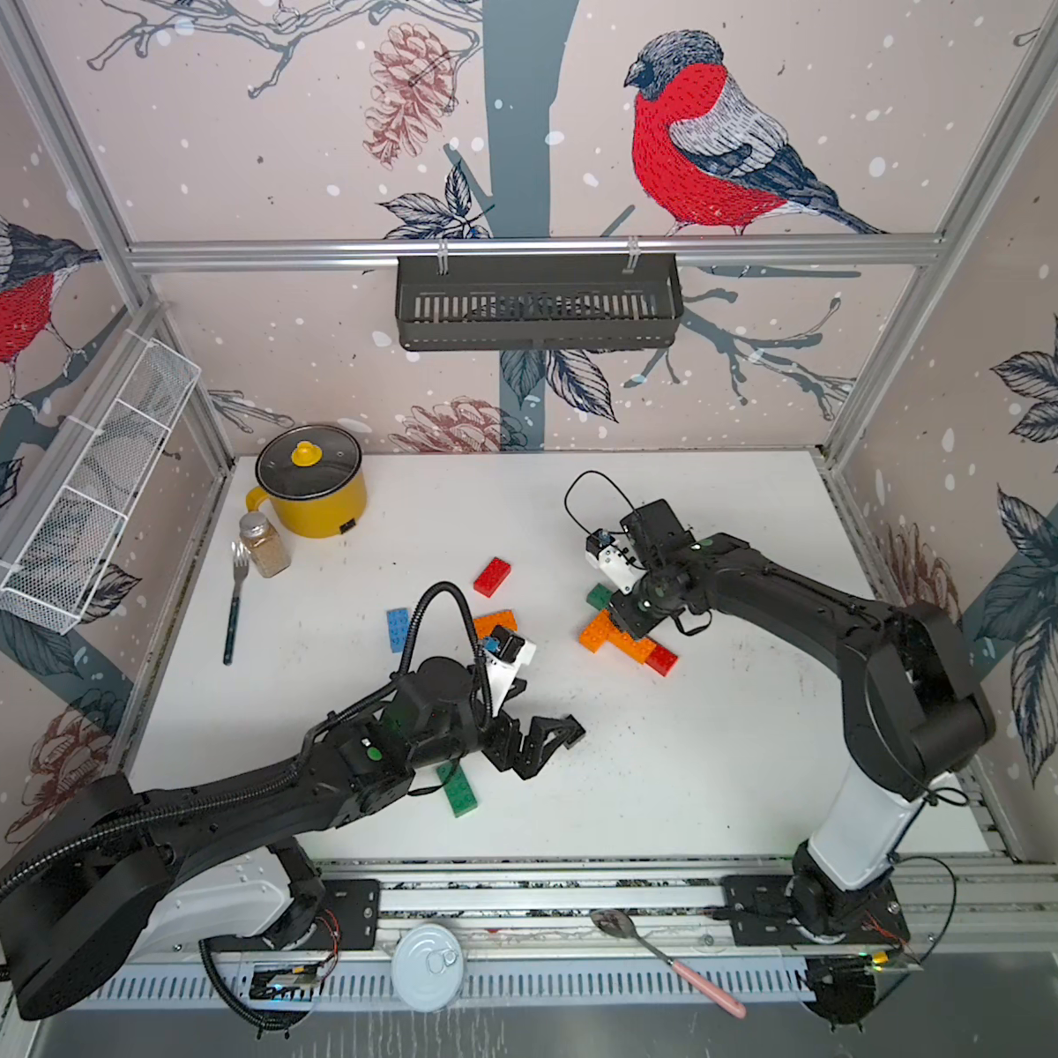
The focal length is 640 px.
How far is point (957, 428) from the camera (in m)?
0.93
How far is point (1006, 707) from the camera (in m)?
0.84
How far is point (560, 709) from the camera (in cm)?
91.6
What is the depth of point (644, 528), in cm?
76.3
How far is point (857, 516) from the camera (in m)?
1.20
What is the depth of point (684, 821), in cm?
82.3
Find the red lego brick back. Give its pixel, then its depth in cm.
(493, 576), 103.4 cm
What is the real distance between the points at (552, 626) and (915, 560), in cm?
59.3
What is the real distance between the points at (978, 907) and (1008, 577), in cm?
40.0
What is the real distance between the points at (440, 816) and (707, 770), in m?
0.36
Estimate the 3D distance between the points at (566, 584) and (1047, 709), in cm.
62.5
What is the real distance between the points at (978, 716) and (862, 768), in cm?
9.4
